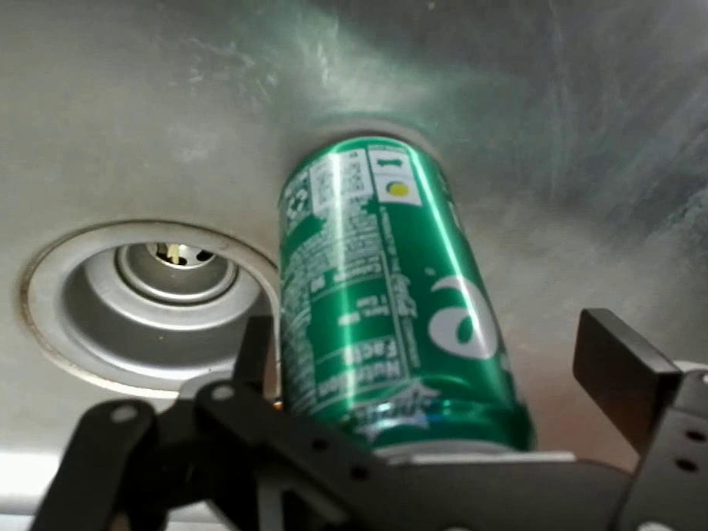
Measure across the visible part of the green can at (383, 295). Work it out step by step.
True size ≈ 5.4 cm
Endpoints: (281, 299), (486, 292)
Size in pixels = √((486 − 281)² + (299 − 292)²) = 205 px
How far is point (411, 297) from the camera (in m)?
0.132
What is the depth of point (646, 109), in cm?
17.1
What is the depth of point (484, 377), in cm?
12.3
